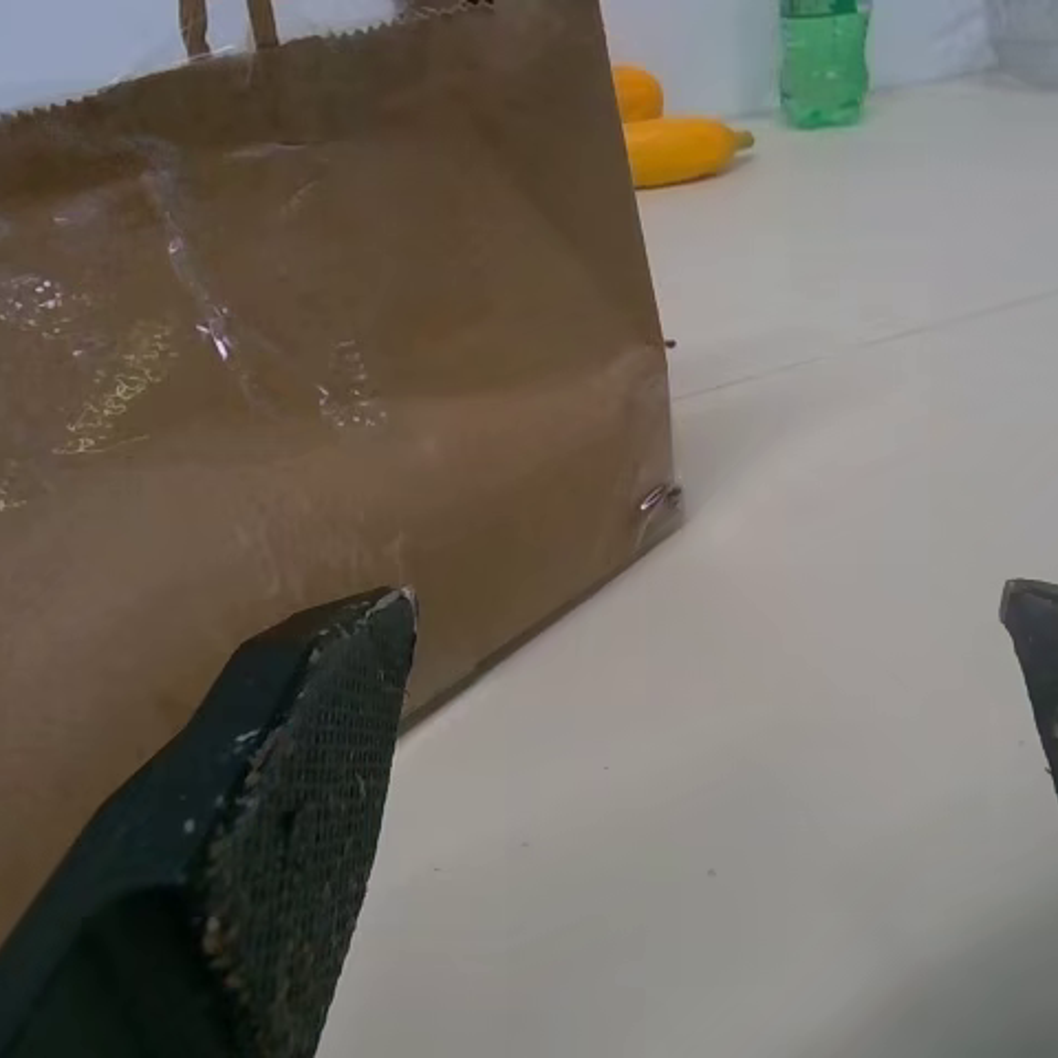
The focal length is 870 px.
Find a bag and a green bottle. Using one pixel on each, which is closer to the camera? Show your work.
Bag: at (300, 325), depth ≈ 16.5 cm
Green bottle: at (825, 78), depth ≈ 60.1 cm
Comparison: 16.5 < 60.1
Answer: bag
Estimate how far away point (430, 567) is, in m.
0.183
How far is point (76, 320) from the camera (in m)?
0.147
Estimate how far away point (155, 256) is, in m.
0.151
